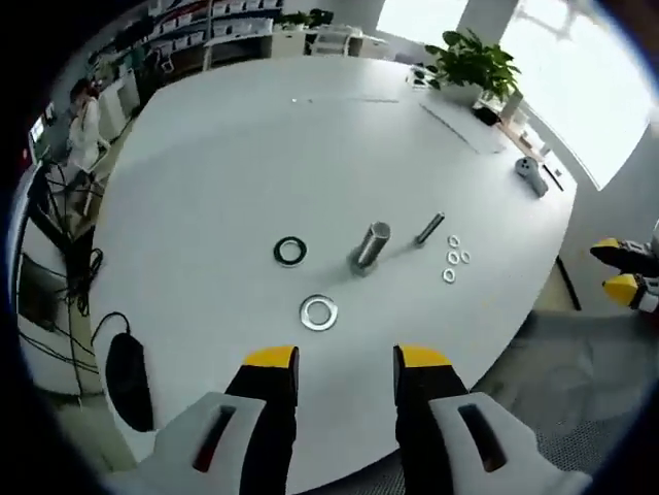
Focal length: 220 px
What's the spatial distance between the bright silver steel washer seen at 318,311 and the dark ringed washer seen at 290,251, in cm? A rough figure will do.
Roughly 8 cm.
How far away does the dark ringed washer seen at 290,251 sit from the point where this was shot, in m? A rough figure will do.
Roughly 0.25 m.
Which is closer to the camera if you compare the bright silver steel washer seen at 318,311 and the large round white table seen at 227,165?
The bright silver steel washer.
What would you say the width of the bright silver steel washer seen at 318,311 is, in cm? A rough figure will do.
Roughly 4 cm.
